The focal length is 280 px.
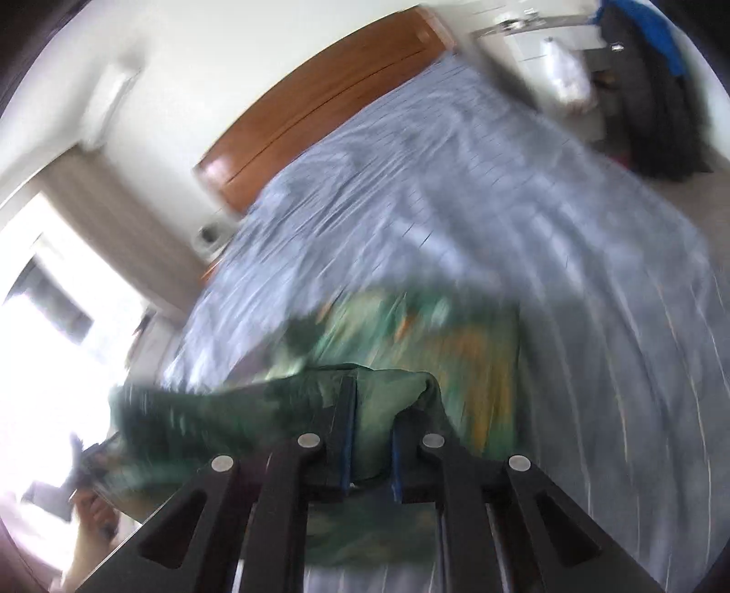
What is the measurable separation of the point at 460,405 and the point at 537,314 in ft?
0.465

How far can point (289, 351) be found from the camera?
457 millimetres

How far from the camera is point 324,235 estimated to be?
74.3 cm

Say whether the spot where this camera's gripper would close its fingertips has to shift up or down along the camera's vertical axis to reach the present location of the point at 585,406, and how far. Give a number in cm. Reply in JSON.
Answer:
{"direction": "down", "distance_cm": 4.9}

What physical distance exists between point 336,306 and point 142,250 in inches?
89.60

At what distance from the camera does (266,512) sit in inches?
1.88

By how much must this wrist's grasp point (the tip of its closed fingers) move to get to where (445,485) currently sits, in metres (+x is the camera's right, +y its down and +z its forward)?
(0.018, 0.006, -0.071)

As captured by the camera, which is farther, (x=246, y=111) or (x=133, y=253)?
(x=133, y=253)

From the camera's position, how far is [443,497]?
55 mm

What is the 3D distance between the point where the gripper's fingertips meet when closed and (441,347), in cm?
16.2

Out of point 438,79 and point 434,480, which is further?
point 438,79

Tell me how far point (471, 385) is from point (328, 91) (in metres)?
1.682

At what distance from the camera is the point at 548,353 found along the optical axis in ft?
0.791

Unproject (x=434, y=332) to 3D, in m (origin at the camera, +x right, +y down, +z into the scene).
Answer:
(0.072, 0.020, 0.297)

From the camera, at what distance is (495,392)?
21.4 cm

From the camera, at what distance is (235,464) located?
0.064 meters

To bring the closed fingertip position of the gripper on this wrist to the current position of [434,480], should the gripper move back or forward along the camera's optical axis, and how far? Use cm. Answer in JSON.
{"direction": "back", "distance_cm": 6.6}

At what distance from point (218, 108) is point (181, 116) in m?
0.349

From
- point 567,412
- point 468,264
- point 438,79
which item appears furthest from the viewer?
point 438,79

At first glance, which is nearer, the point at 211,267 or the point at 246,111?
the point at 246,111

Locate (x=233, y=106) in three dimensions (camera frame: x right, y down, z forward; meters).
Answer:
(-0.903, -1.395, 1.345)

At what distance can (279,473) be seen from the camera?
6.1 centimetres

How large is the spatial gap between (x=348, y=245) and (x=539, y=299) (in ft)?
1.509

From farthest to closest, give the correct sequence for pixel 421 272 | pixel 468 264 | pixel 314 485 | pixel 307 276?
pixel 307 276
pixel 421 272
pixel 468 264
pixel 314 485

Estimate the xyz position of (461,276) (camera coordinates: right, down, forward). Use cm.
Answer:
(12.7, -5.1, 36.6)

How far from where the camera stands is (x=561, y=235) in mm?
295

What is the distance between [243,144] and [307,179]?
0.720m
